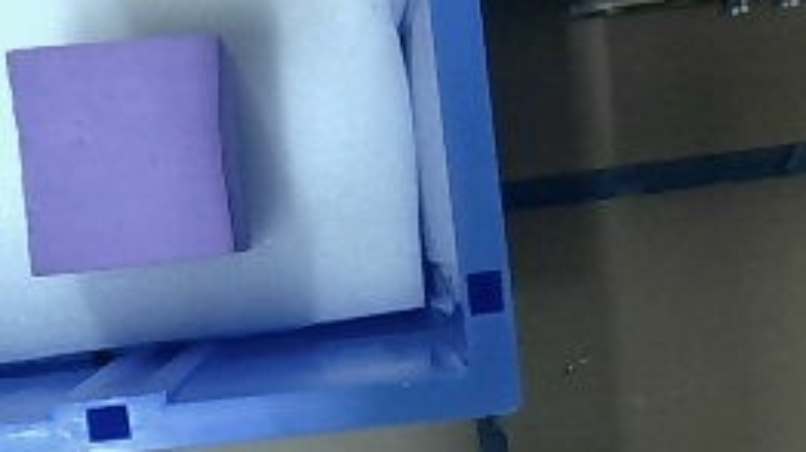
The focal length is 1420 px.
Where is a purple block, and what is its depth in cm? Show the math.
Location: (124, 118)
Endpoints: (115, 40), (138, 266)
Size in pixels = √((138 − 115)² + (266 − 40)²) = 227 px
True size ≈ 6.3 cm
Distance from the camera = focal length × true size / size in pixels = 1420 × 6.3 / 227 = 39.4 cm
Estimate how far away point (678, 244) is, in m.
0.465
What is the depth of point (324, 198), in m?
0.457
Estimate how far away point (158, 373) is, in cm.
40.2
